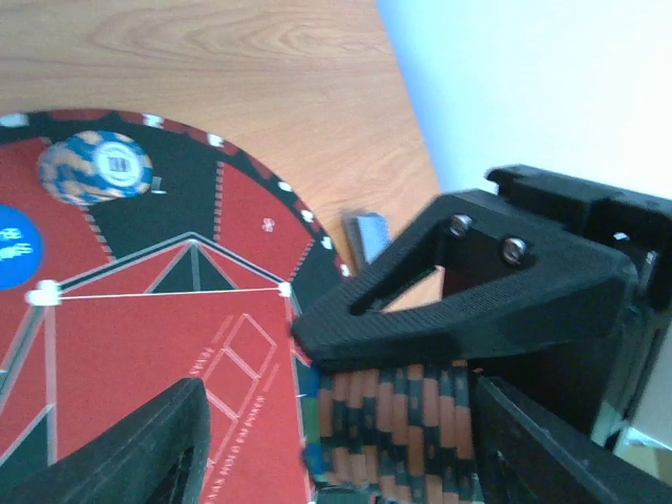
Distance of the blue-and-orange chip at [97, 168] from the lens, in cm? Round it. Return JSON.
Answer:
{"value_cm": 23}
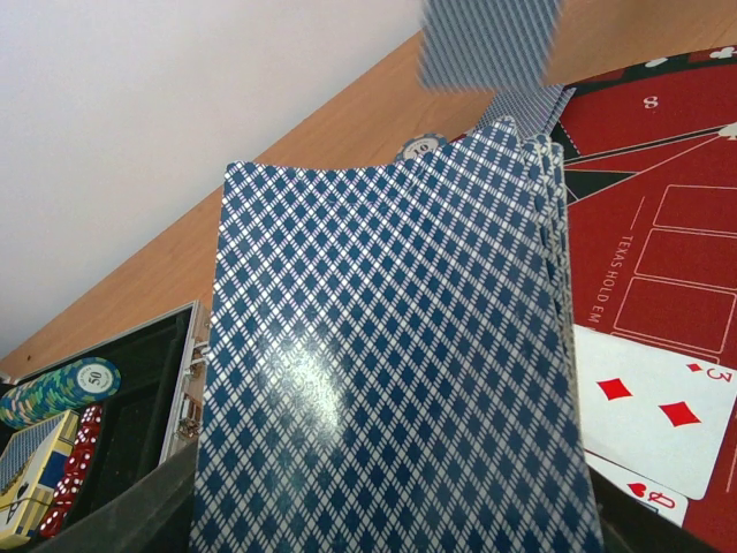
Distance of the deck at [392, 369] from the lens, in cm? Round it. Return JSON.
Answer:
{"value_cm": 7}
